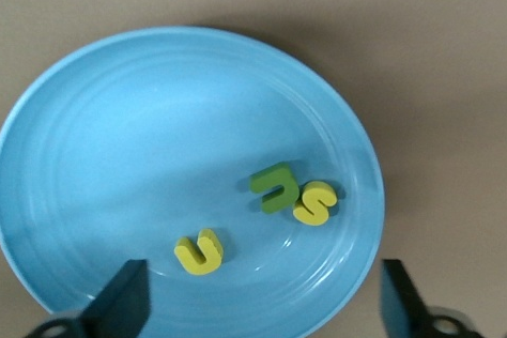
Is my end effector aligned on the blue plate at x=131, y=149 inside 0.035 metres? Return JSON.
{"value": false}
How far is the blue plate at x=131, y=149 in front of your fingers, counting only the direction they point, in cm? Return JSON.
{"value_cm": 5.8}
